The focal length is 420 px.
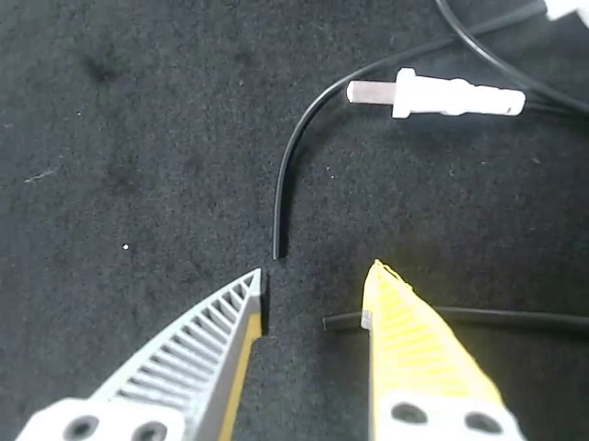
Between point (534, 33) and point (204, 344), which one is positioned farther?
point (534, 33)

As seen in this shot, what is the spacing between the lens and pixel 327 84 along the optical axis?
0.160 meters

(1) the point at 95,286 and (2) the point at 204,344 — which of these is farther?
(1) the point at 95,286

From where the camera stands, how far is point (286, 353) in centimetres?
14.7

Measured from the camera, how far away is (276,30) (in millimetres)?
169

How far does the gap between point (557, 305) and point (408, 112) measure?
0.247 ft

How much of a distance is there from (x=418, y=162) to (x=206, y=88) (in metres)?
0.090

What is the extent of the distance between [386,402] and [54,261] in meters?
0.157

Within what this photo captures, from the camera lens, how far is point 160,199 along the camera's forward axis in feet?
0.560

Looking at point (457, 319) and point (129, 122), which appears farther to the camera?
point (129, 122)

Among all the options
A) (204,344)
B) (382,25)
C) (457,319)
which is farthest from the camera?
(382,25)

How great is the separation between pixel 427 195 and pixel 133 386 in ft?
0.349

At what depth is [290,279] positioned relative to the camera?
5.93 inches

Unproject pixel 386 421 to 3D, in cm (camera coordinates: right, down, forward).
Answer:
(1.8, 3.6, 7.4)

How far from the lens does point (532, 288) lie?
0.426ft

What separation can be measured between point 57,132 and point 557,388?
0.216m

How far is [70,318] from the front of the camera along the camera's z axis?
0.173 meters

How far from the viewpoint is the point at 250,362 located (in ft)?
0.491

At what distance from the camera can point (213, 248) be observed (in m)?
0.161

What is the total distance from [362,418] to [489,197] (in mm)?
83

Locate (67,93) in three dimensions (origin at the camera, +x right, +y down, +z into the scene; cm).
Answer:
(-10.0, -5.6, 19.4)

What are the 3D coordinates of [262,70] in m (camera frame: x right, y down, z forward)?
(-0.009, -0.058, 0.168)

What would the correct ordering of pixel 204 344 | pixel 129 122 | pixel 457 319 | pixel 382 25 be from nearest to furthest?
pixel 204 344, pixel 457 319, pixel 382 25, pixel 129 122
